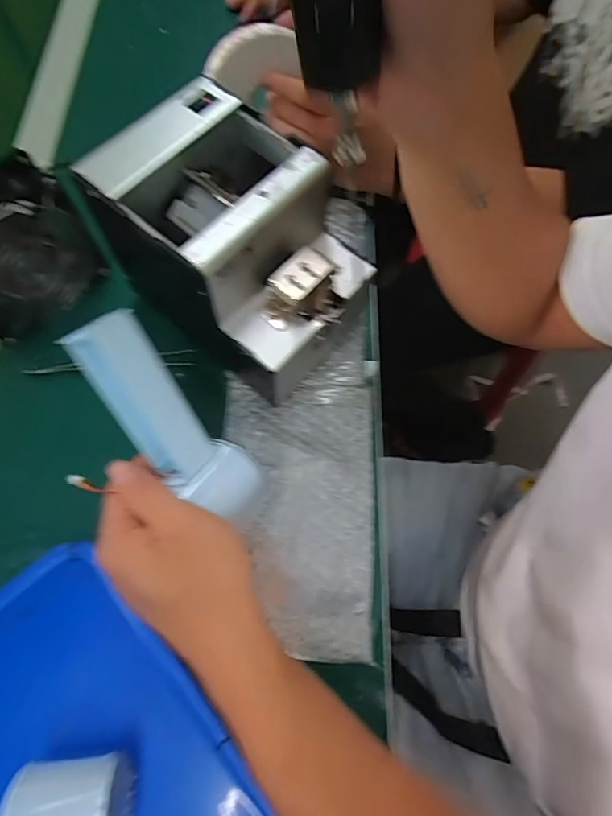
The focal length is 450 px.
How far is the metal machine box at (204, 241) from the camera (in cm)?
33.2
